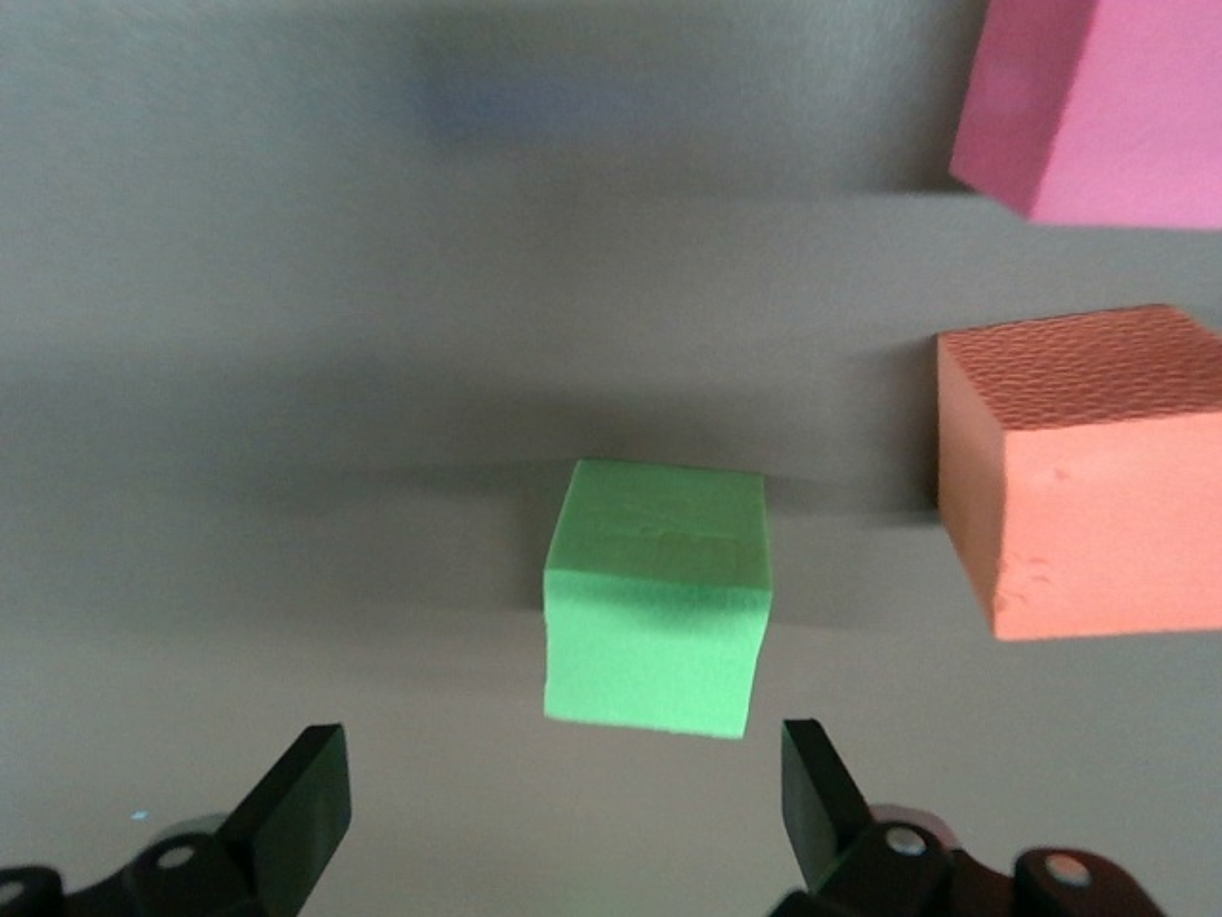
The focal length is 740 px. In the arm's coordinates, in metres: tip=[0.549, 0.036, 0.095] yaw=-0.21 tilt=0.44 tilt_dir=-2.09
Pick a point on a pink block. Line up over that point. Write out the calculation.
Pink block: at (1093, 109)
Spot straight below the gripper: (594, 608)
Gap right in the image ~ 0.091 m
Gap up in the image ~ 0.122 m
Image right, in the arm's axes = (cos(yaw), sin(yaw)) = (cos(-0.21), sin(-0.21)) = (0.978, -0.208)
Image up, in the arm's axes = (-sin(yaw), cos(yaw)) = (0.208, 0.978)
Move = gap right * image right + gap up * image up = 0.091 * (0.978, -0.208) + 0.122 * (0.208, 0.978) = (0.114, 0.100) m
New position = tip + move = (0.549, 0.036) + (0.114, 0.100) = (0.663, 0.136) m
Distance to move = sqrt(0.114**2 + 0.100**2) = 0.152 m
Lined up before moving (within 0.02 m)? 0.152 >= 0.02, so no
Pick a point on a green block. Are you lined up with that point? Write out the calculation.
Green block: at (659, 572)
Spot straight below the gripper: (594, 608)
Gap right in the image ~ 0.017 m
Gap up in the image ~ 0.010 m
Image right, in the arm's axes = (cos(yaw), sin(yaw)) = (cos(-0.21), sin(-0.21)) = (0.978, -0.208)
Image up, in the arm's axes = (-sin(yaw), cos(yaw)) = (0.208, 0.978)
Move = gap right * image right + gap up * image up = 0.017 * (0.978, -0.208) + 0.010 * (0.208, 0.978) = (0.019, 0.006) m
New position = tip + move = (0.549, 0.036) + (0.019, 0.006) = (0.568, 0.042) m
Distance to move = sqrt(0.019**2 + 0.006**2) = 0.01992 m
Lined up (within 0.02 m)? 0.01992 < 0.02, so yes
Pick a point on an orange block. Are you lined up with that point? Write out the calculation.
Orange block: at (1079, 421)
Spot straight below the gripper: (594, 608)
Gap right in the image ~ 0.108 m
Gap up in the image ~ 0.060 m
Image right, in the arm's axes = (cos(yaw), sin(yaw)) = (cos(-0.21), sin(-0.21)) = (0.978, -0.208)
Image up, in the arm's axes = (-sin(yaw), cos(yaw)) = (0.208, 0.978)
Move = gap right * image right + gap up * image up = 0.108 * (0.978, -0.208) + 0.060 * (0.208, 0.978) = (0.118, 0.036) m
New position = tip + move = (0.549, 0.036) + (0.118, 0.036) = (0.667, 0.072) m
Distance to move = sqrt(0.118**2 + 0.036**2) = 0.123 m
Lined up (within 0.02 m)? 0.123 >= 0.02, so no
